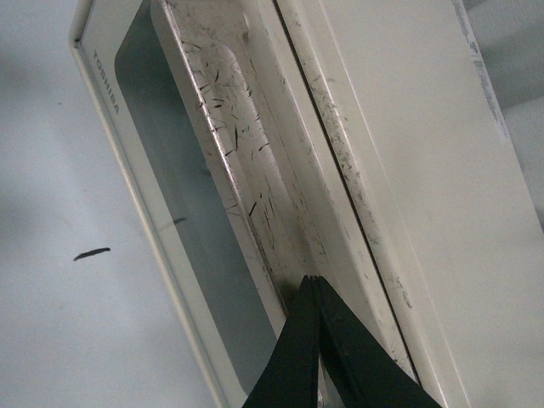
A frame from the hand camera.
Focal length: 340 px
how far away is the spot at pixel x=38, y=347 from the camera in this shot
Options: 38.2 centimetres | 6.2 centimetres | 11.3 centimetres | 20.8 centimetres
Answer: 20.8 centimetres
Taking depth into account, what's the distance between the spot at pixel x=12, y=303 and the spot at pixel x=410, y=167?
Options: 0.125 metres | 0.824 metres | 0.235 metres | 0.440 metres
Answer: 0.235 metres
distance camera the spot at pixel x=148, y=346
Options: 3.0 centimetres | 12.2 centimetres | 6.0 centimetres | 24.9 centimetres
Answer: 24.9 centimetres
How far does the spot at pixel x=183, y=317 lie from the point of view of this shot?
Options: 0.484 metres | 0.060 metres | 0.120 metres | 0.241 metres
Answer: 0.241 metres
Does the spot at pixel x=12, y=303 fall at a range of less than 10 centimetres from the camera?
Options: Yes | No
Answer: No
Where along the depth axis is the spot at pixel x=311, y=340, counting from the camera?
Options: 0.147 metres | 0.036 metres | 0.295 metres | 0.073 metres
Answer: 0.073 metres
